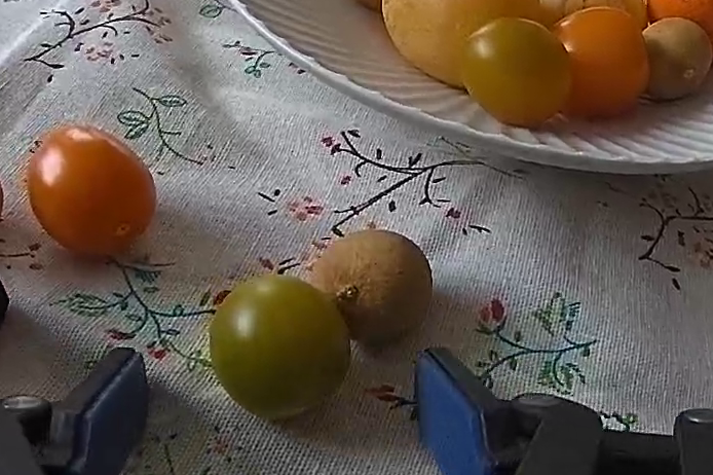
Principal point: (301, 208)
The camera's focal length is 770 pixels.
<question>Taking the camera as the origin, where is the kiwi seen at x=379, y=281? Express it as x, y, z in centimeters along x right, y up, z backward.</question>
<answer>(2.1, -1.9, -15.9)</answer>
